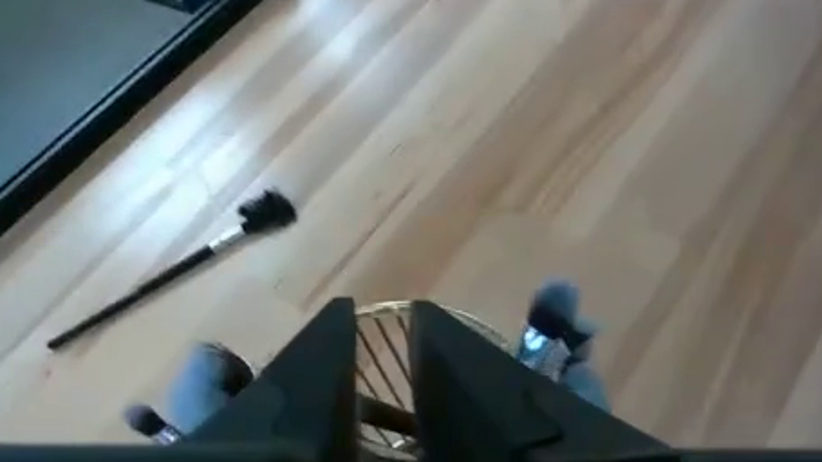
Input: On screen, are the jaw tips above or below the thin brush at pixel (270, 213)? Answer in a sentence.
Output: In the photo, the jaw tips are below the thin brush at pixel (270, 213).
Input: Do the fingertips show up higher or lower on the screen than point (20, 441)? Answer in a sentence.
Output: In the 2D image, the fingertips appear higher than point (20, 441).
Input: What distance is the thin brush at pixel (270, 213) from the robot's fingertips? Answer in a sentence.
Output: The thin brush at pixel (270, 213) sits 8.3 inches from the gripper's fingertips.
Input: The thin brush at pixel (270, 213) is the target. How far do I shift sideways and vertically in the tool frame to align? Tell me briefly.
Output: Move 1.8 inches to the left and 1.7 inches down.
